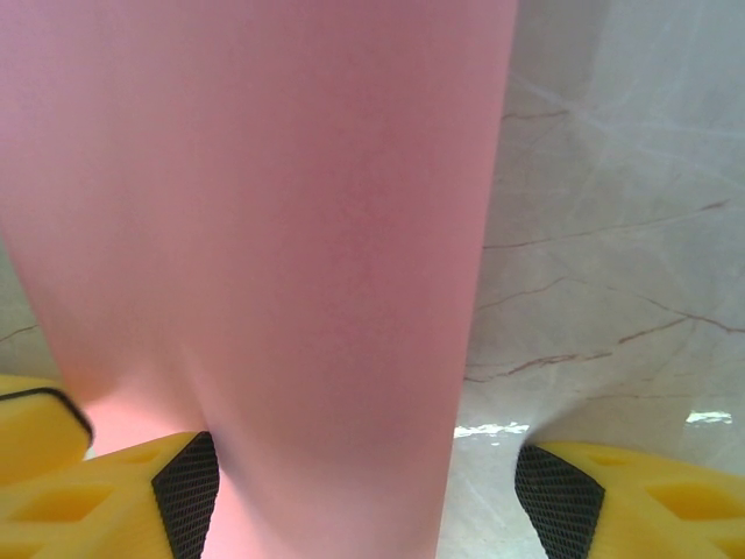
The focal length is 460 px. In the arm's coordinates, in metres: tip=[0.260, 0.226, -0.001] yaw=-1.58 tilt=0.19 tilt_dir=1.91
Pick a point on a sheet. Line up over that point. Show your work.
Sheet: pixel (268, 232)
Where the gripper would land: (374, 453)
Error right in the image ~ -0.015 m
Error up in the image ~ 0.049 m
Image right, in the arm's axes = (cos(yaw), sin(yaw)) = (cos(-1.58), sin(-1.58)) = (-0.009, -1.000)
Image up, in the arm's axes = (-sin(yaw), cos(yaw)) = (1.000, -0.009)
Move = error right * image right + error up * image up = -0.015 * (-0.009, -1.000) + 0.049 * (1.000, -0.009) = (0.049, 0.015) m
New position = tip + move = (0.260, 0.226) + (0.049, 0.015) = (0.309, 0.241) m
Distance to move = sqrt(0.049**2 + 0.015**2) = 0.051 m
Lined up already (within 0.02 m)? 0.051 >= 0.02, so no
